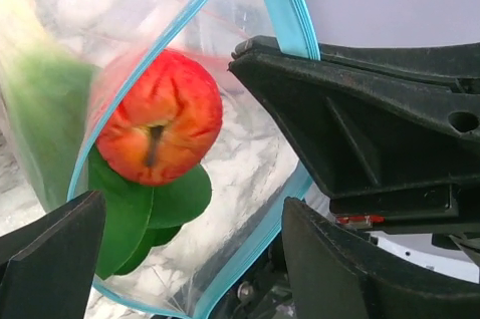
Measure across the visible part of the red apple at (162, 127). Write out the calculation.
Physical size ≈ 6.5 cm
Edge pixels: (125, 177), (207, 70)
Apparent size = sqrt((207 - 125)^2 + (177 - 70)^2) = 135 px
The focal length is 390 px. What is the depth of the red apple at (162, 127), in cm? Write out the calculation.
Distance = focal length * physical size / apparent size = 390 * 6.5 / 135 = 18.8 cm
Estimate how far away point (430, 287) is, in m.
0.066
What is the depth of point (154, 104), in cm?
17.3
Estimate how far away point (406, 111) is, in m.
0.132
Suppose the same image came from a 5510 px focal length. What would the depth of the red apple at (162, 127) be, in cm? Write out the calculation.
Distance = focal length * physical size / apparent size = 5510 * 6.5 / 135 = 265.3 cm
